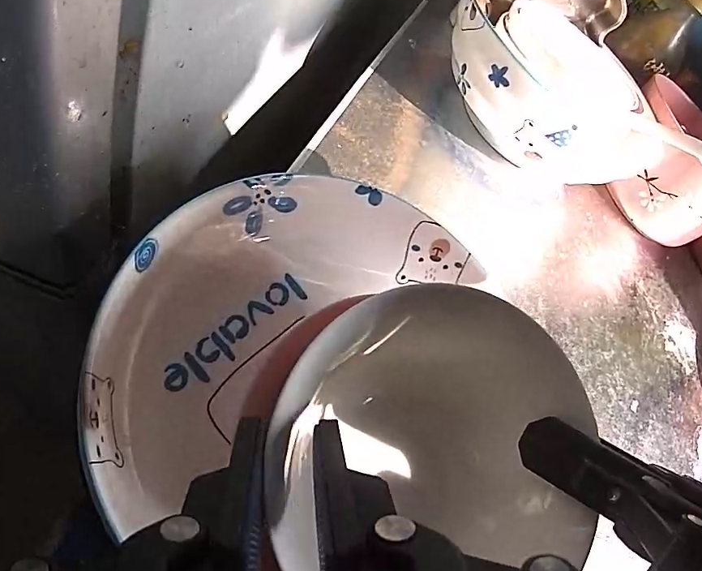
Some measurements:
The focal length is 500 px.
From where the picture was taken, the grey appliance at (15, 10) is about 0.089 meters away.
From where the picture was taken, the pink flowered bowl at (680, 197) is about 0.368 meters away.
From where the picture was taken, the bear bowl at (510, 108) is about 0.304 meters away.
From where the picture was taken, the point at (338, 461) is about 0.098 meters away.
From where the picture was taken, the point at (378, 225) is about 0.218 meters away.
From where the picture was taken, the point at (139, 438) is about 0.150 meters away.
